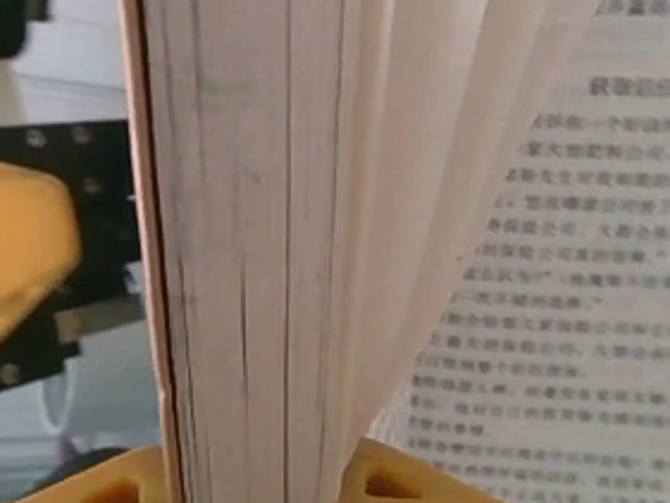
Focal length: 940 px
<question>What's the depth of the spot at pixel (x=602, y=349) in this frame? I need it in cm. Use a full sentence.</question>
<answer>Measured from the camera, the spot at pixel (x=602, y=349) is 21.7 cm away.</answer>
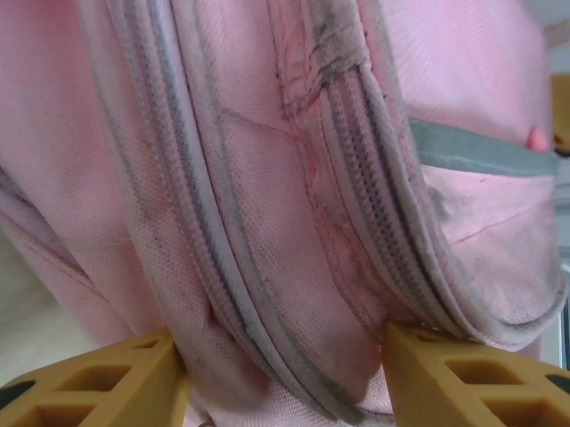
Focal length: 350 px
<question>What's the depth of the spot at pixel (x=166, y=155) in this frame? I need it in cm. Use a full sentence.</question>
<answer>Measured from the camera, the spot at pixel (x=166, y=155) is 6.6 cm away.</answer>
